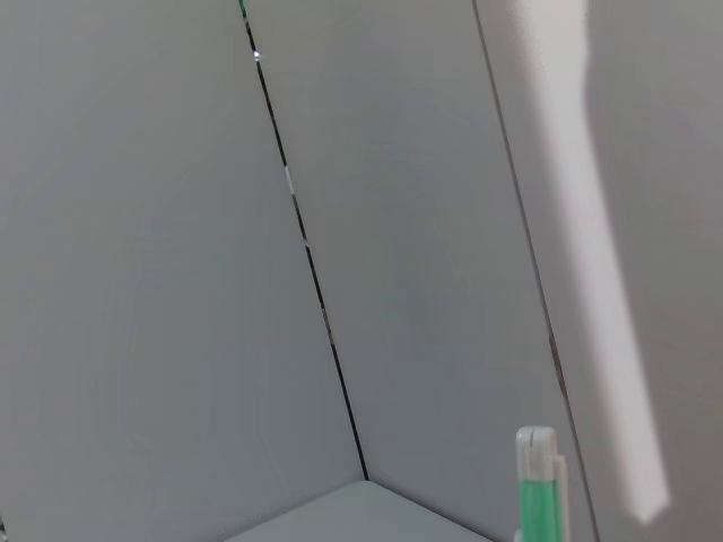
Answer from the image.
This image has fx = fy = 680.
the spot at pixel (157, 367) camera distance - 31.1 in
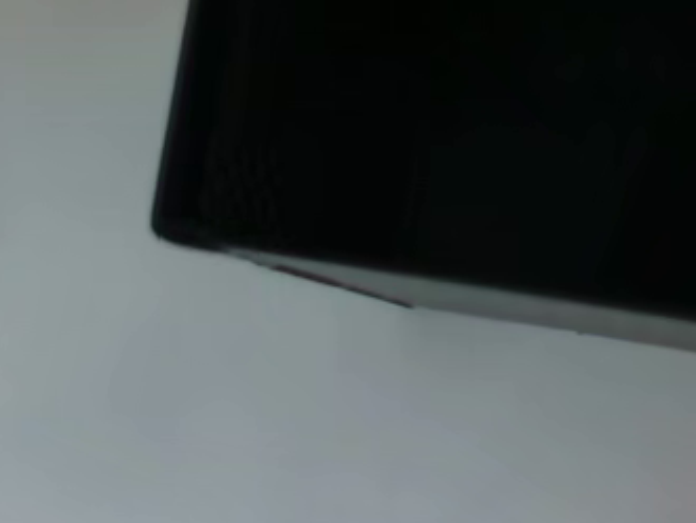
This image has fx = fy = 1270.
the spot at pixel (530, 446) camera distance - 7.9 in
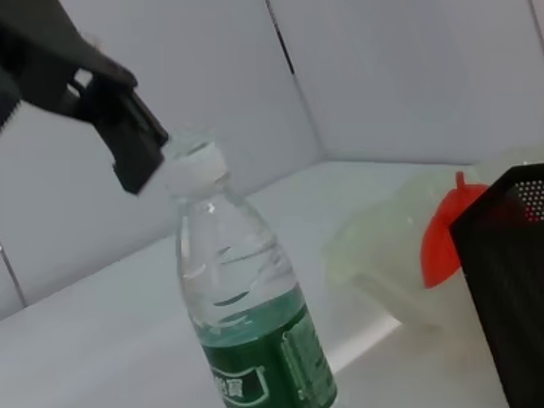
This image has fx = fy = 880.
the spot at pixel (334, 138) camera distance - 42.6 in
